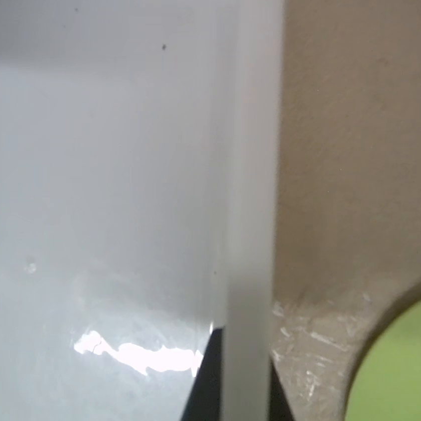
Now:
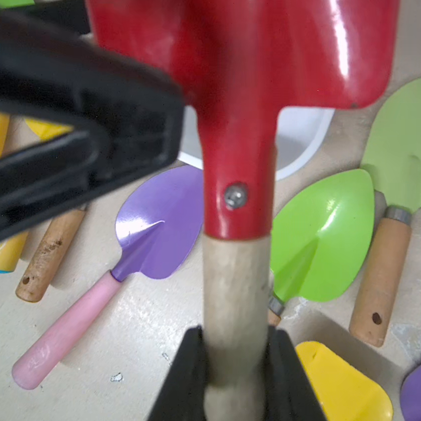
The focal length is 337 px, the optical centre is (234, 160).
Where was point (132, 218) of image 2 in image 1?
out of view
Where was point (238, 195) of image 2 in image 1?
moved
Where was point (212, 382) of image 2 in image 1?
moved
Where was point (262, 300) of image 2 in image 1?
moved
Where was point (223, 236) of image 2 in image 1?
moved
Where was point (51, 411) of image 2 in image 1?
out of view
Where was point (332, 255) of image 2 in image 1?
out of view
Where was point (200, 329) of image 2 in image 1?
moved
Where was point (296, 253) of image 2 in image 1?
out of view
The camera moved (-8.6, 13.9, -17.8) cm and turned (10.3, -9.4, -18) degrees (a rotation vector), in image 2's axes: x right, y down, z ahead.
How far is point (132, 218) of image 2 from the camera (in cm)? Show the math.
Same point in image 1: out of view, so can't triangulate
Estimated depth: about 30.0 cm
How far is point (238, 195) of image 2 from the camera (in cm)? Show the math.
Same point in image 1: it moved, so can't triangulate
Estimated depth: about 8.3 cm
